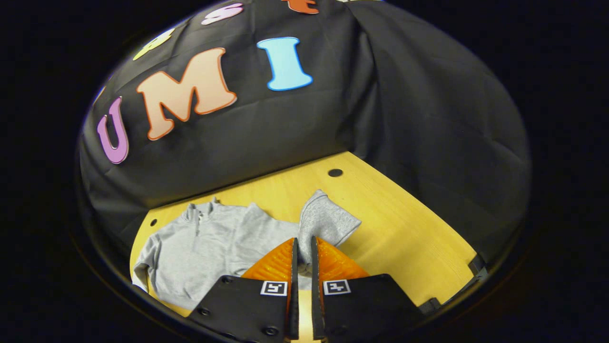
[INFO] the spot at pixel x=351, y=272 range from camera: 77 mm.
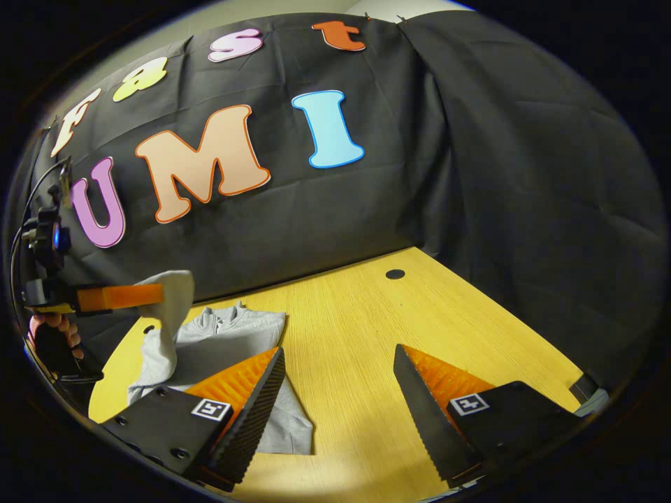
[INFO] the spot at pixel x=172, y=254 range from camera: 568 mm.
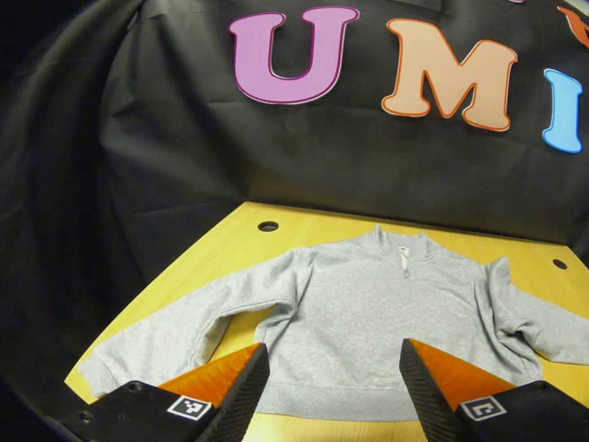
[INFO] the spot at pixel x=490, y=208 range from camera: 514 mm.
